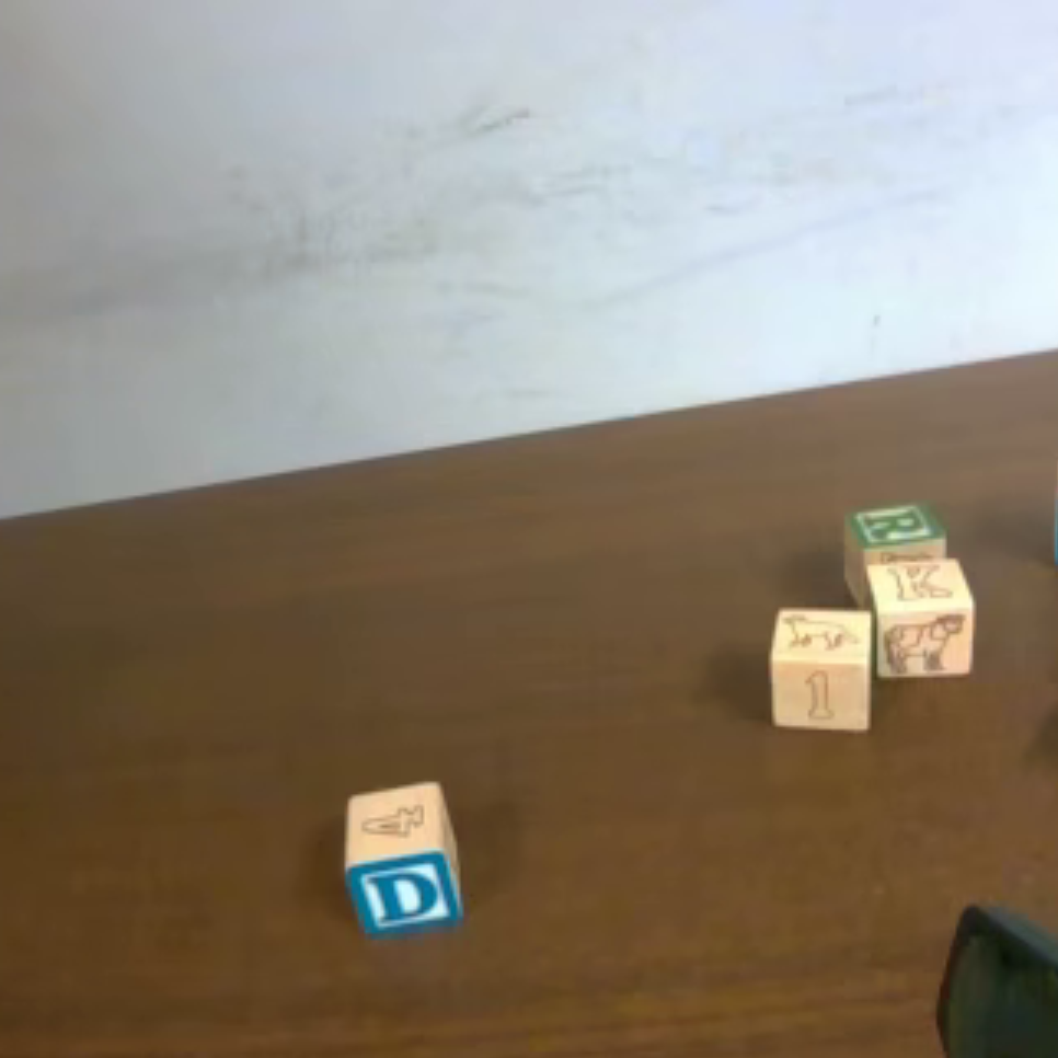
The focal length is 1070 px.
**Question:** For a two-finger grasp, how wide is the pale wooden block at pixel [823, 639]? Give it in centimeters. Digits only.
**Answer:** 3.0

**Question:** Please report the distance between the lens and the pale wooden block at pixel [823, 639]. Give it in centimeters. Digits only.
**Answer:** 35.0

